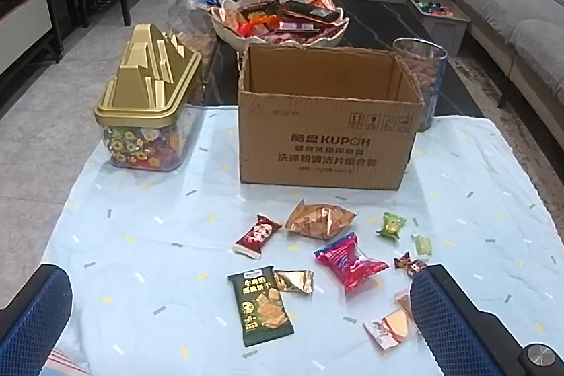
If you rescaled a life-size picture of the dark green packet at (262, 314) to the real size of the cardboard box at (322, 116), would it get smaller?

no

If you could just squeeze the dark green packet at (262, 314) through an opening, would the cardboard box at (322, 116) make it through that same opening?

no

